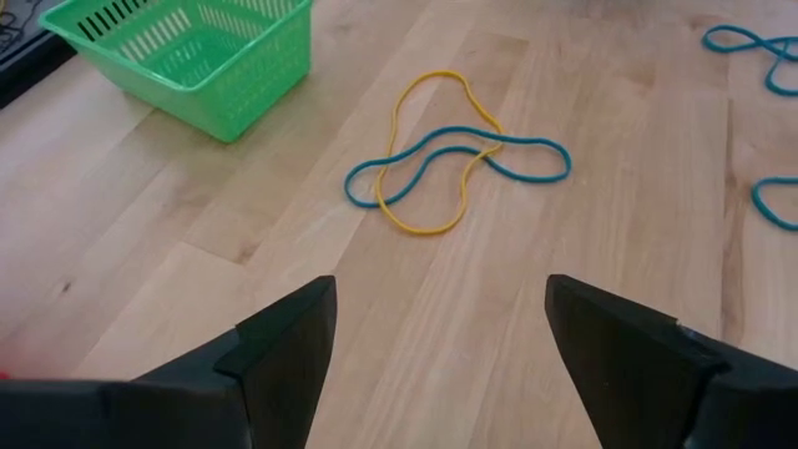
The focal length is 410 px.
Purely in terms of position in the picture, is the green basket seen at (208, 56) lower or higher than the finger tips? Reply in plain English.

The green basket seen at (208, 56) is higher in the picture.

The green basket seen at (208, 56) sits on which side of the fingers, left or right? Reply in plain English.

Aligning the TCP with the green basket seen at (208, 56) requires a shift to the left.

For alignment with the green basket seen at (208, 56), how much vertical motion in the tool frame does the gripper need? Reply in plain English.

According to the wrist camera, the green basket seen at (208, 56) sits relative to the claw's center line at 7.6 cm up.

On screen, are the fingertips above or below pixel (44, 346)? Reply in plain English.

The fingertips appear above pixel (44, 346) in the picture.

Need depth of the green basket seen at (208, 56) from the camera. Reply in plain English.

From the lens, the green basket seen at (208, 56) is about 32.5 cm away.

